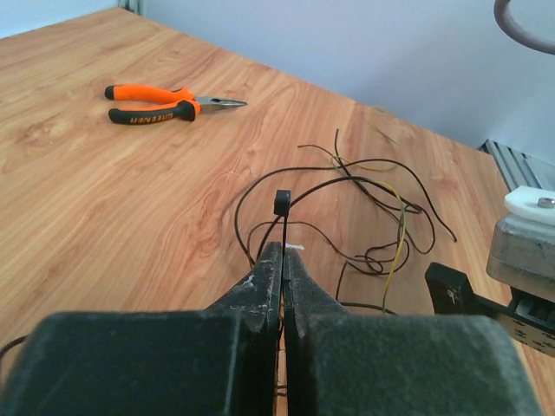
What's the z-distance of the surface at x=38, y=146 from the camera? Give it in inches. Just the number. 12
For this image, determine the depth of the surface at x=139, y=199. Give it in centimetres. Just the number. 29
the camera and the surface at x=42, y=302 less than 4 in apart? No.
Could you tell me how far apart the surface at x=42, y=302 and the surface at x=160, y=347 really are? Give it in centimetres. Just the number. 23
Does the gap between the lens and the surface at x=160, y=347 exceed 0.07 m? No.
